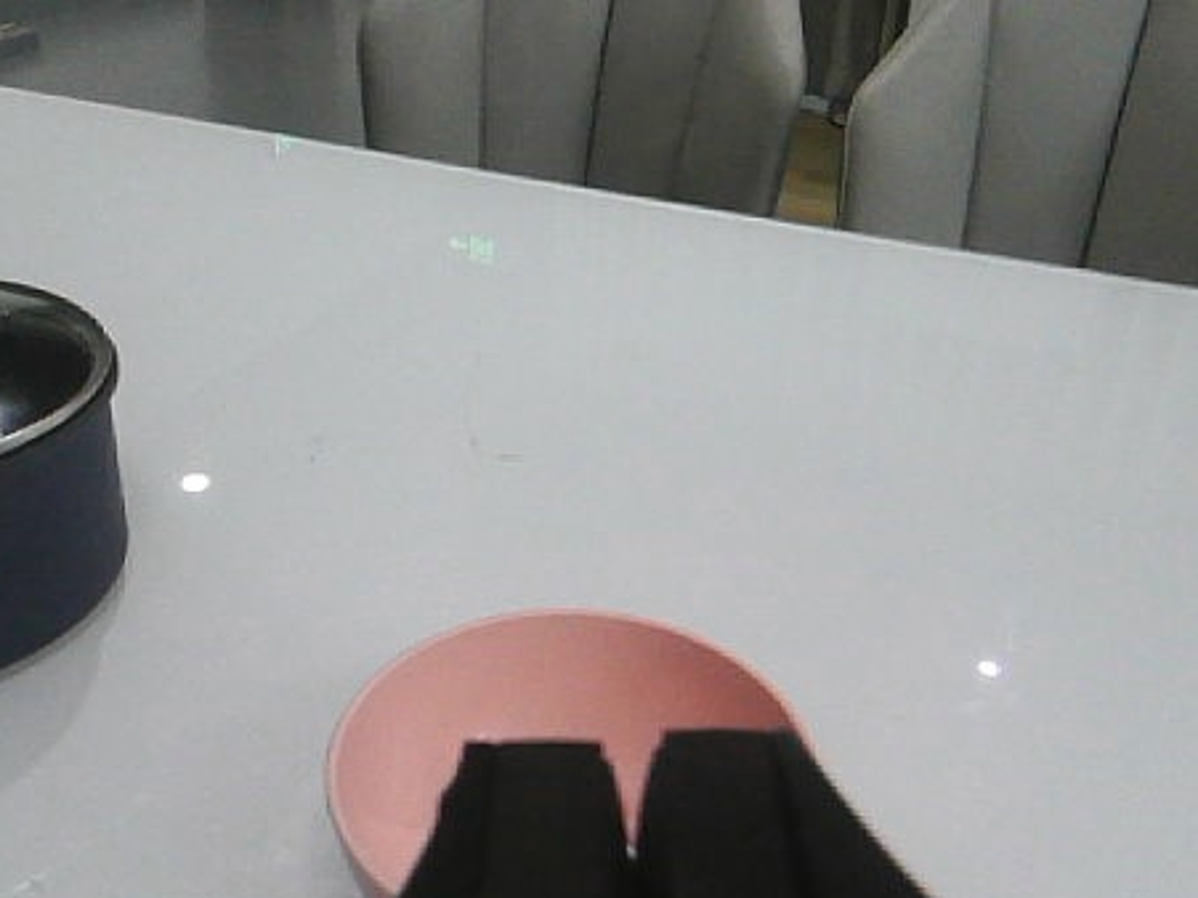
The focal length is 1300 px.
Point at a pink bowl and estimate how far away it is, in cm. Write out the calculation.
Location: (521, 676)
Endpoints: (328, 794), (751, 669)
Apparent size = √((751 - 328)² + (794 - 669)²) = 441 px
Real size ≈ 13.8 cm
Depth = focal length · real size / apparent size = 1300 · 13.8 / 441 = 40.7 cm
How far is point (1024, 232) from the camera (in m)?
1.26
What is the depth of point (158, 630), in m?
0.49
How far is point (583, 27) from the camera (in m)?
1.38
